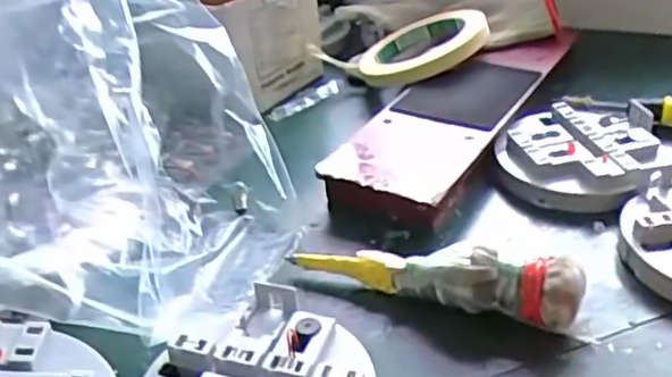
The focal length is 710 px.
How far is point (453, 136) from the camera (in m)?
0.504
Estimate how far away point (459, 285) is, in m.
0.349
